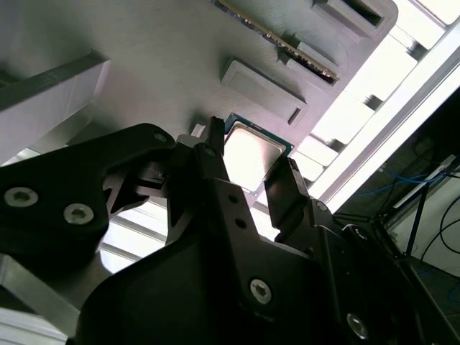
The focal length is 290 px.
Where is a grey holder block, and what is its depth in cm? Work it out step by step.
Location: (251, 84)
Edges: (227, 70), (302, 115)
Span in the image = sqrt((302 - 227)^2 + (115 - 70)^2) = 87 px
Physical span: about 5.7 cm
Depth = focal length * physical span / span in the image = 290 * 5.7 / 87 = 19.0 cm
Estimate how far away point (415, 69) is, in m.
0.19
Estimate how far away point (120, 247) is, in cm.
28.1
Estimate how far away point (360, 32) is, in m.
0.16
